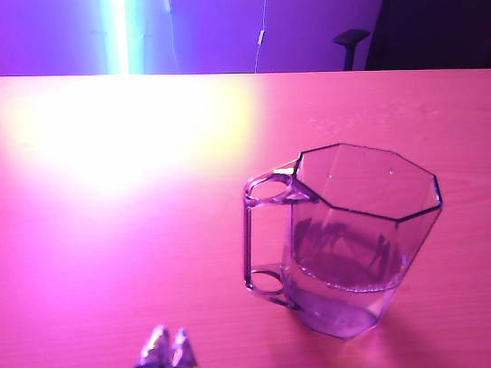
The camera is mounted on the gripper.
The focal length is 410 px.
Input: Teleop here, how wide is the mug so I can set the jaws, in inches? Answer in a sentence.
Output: It's about 3.9 inches across.
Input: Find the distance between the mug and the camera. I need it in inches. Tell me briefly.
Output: About 8.8 inches.
